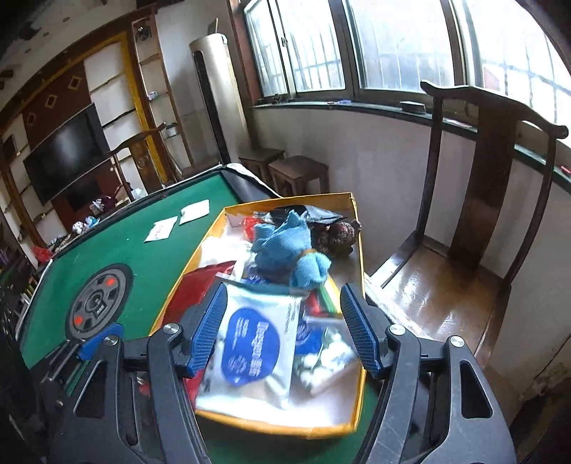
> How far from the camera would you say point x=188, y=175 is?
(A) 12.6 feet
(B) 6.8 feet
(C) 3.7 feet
B
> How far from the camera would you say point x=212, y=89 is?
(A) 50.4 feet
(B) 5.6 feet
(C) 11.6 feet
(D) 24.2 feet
B
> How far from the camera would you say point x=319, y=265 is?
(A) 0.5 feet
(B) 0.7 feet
B
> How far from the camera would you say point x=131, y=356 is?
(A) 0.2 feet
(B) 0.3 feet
A
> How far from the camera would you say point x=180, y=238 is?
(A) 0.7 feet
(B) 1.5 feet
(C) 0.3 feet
B
